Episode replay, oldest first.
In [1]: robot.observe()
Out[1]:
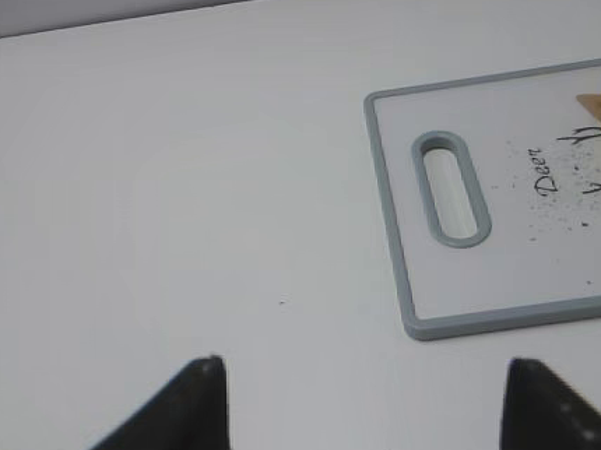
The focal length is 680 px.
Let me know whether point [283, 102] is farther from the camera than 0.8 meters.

Nope

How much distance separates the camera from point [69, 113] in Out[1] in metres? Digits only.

0.597

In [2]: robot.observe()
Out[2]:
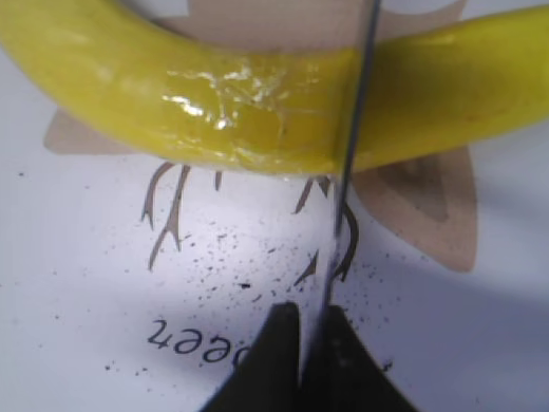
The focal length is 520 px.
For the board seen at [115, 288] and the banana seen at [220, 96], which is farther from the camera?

board

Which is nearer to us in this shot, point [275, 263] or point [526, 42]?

point [526, 42]

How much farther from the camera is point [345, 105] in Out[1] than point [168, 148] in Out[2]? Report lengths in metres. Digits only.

0.427

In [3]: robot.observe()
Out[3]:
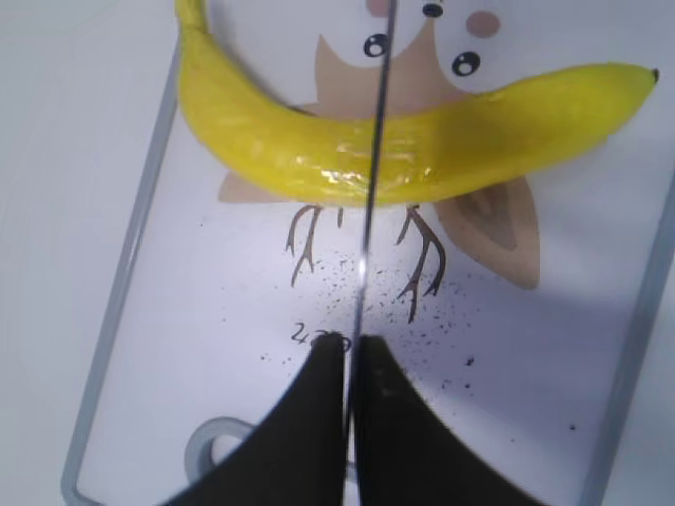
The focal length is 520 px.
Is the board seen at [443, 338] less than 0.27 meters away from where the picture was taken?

Yep

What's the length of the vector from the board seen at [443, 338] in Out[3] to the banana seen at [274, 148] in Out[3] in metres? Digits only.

0.103

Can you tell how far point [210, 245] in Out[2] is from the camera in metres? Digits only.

0.150

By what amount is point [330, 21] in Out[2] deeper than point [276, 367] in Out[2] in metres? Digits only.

0.058

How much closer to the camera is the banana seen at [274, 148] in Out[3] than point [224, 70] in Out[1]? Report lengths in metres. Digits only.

0.413

